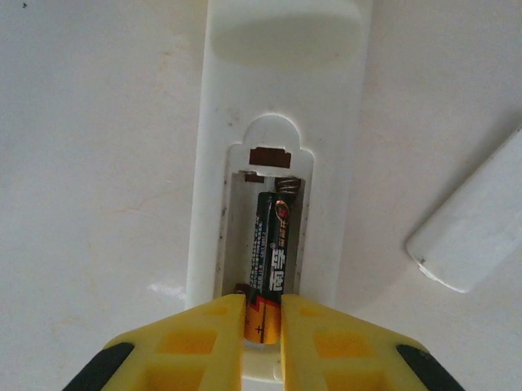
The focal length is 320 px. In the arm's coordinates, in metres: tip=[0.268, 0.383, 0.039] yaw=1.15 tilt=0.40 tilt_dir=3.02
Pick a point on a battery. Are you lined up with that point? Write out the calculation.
Battery: at (272, 213)
Going straight down, the gripper lands at: (264, 309)
Offset right in the image ≈ 0.002 m
Offset up in the image ≈ 0.027 m
Image right, in the arm's axes = (cos(yaw), sin(yaw)) = (cos(1.15), sin(1.15)) = (0.408, 0.913)
Image up, in the arm's axes = (-sin(yaw), cos(yaw)) = (-0.913, 0.408)
Move = offset right × image right + offset up × image up = 0.002 × (0.408, 0.913) + 0.027 × (-0.913, 0.408) = (-0.024, 0.013) m
New position = tip + move = (0.268, 0.383) + (-0.024, 0.013) = (0.244, 0.396) m
Distance to move = √((-0.024)² + 0.013²) = 0.027 m
Lined up (within 0.02 m)? 0.027 ≥ 0.02, so no
